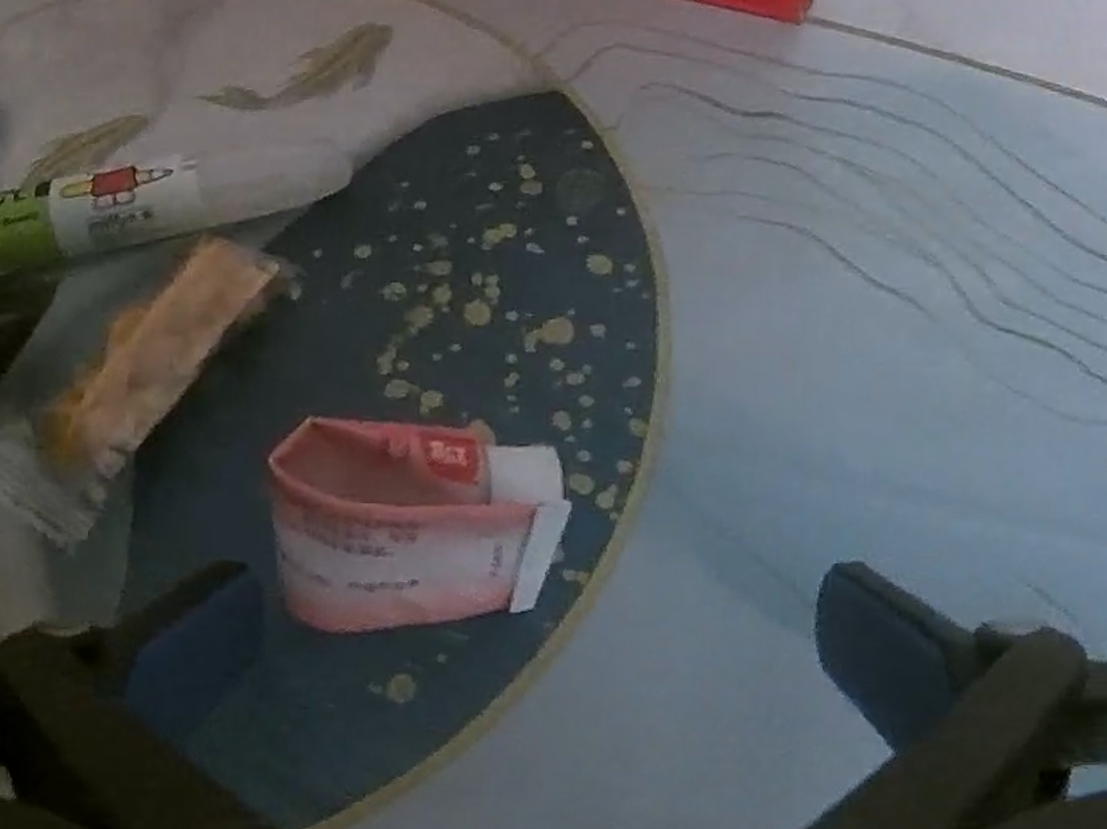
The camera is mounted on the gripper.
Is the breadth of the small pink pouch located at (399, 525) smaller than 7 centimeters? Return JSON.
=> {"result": true}
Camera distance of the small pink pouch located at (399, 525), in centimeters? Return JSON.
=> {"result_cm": 15}
